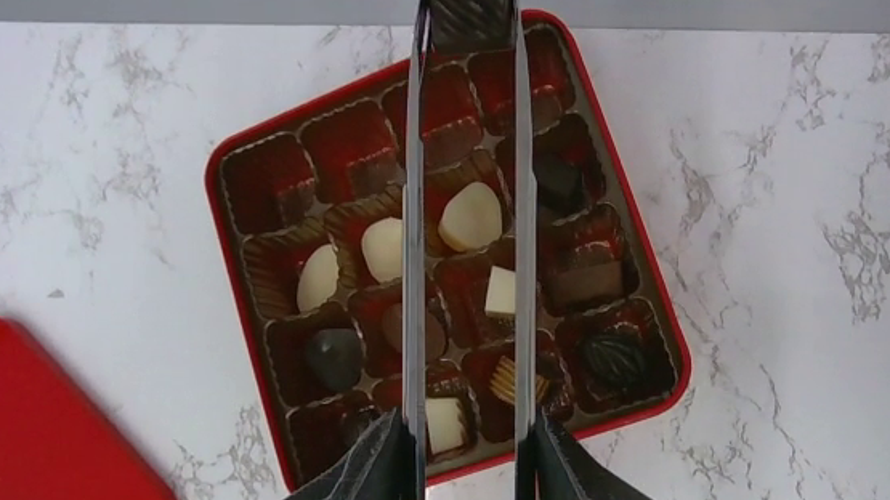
Q1. What lateral offset do the fingertips have to make up to be aligned with the lid at (53, 473) (m)? Tell me briefly.
A1. 0.248 meters left.

Q2. Would the gripper have to move left or right to meet the chocolate at (335, 348)? Answer in a sentence.
A2. It's left for the chocolate at (335, 348).

Q3. If the gripper moves 0.23 meters in the direction it points, is it still short of the lid at (53, 473), or not? True or false?
A3. False

